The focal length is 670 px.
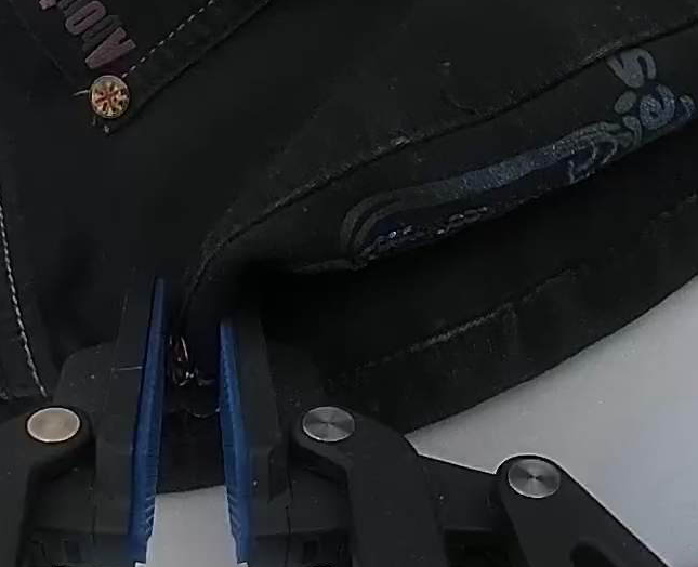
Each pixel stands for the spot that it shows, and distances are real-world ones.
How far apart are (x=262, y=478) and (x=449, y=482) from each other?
0.026 meters

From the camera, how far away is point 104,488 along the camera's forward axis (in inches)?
2.90

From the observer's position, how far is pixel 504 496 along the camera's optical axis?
0.262ft

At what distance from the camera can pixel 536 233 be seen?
5.63 inches

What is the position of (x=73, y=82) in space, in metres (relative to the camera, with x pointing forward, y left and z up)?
(0.152, 0.069, 0.050)

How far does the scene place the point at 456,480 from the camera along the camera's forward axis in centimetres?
8.8

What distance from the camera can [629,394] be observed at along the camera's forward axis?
13.8 cm

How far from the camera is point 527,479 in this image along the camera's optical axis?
0.082 metres

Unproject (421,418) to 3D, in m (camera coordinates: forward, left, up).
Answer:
(0.142, -0.016, -0.029)

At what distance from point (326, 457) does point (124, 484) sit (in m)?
0.024

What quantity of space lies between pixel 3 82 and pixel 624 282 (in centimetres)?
16.2

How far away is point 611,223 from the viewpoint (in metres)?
0.144

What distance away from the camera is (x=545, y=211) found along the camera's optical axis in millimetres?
143

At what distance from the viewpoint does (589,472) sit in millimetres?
139

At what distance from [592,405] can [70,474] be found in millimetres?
107

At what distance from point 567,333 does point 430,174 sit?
48 mm

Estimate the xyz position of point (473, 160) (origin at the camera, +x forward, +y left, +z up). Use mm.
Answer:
(128, -25, 23)
